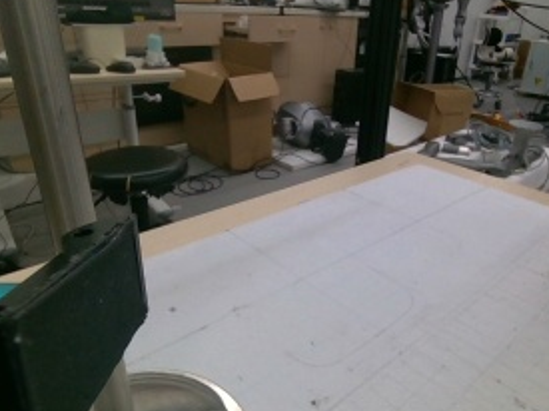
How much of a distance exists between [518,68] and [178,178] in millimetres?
4055

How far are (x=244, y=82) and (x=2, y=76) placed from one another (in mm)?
1101

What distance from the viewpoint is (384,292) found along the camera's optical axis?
1.354ft

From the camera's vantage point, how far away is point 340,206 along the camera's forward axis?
1.932 feet

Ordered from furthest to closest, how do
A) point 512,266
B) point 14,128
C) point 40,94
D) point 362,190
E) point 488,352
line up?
point 14,128, point 362,190, point 512,266, point 488,352, point 40,94

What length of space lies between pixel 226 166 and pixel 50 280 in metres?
2.377

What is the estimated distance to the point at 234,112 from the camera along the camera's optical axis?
228.2cm

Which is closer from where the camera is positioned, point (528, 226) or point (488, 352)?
point (488, 352)

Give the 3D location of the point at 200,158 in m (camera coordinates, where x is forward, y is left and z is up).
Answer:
(2.609, 0.430, 0.277)

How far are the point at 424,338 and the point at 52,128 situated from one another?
31.3 centimetres

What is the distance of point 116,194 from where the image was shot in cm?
126.2

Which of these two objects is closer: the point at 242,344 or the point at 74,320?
the point at 74,320

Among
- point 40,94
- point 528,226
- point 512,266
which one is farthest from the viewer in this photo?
point 528,226

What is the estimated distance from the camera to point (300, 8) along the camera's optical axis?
9.934ft

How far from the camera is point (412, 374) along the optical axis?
319 millimetres

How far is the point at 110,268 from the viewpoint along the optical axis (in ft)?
0.265

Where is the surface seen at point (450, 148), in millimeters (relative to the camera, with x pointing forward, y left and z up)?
(2335, -975, 315)

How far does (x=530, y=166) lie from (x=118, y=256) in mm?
2454

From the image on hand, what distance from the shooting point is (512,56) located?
4.084 m

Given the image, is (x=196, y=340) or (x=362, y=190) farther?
(x=362, y=190)

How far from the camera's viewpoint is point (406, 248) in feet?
1.605

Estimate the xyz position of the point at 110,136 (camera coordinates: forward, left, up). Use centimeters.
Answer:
(204.7, 74.4, 31.5)

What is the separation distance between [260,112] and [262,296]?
2.060 metres
